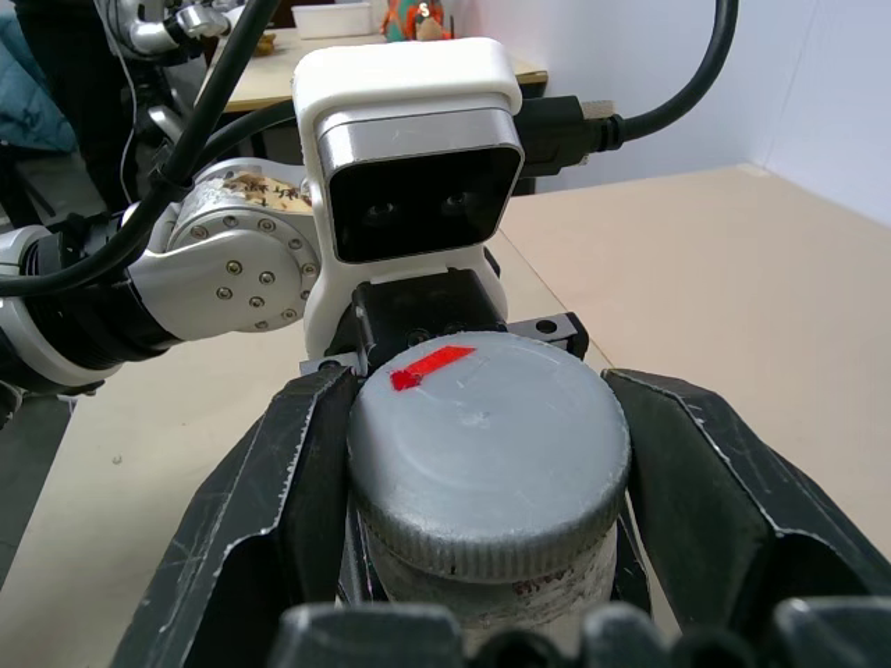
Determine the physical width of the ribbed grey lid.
Around 4.3 cm
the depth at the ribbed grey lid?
Around 8.4 cm
